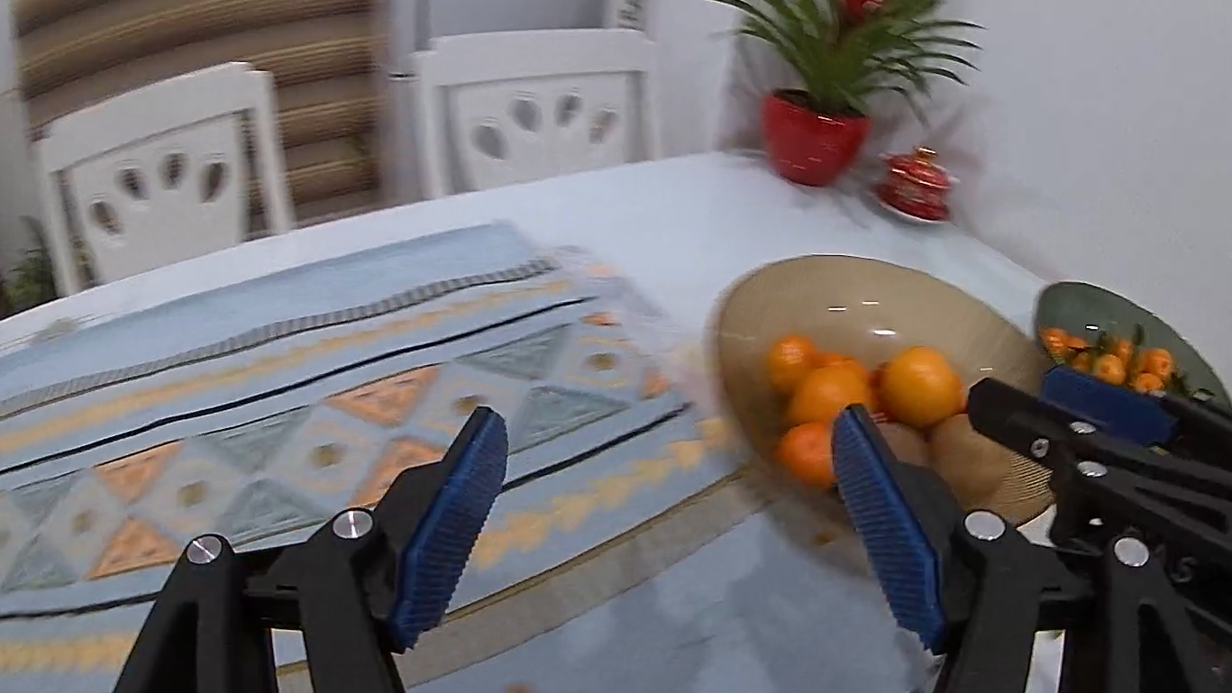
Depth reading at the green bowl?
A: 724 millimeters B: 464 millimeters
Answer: B
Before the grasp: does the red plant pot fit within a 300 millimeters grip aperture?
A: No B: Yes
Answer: B
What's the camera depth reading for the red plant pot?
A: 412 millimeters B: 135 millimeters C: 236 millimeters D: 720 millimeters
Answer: D
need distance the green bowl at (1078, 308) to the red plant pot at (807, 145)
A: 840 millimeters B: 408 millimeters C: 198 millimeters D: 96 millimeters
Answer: B
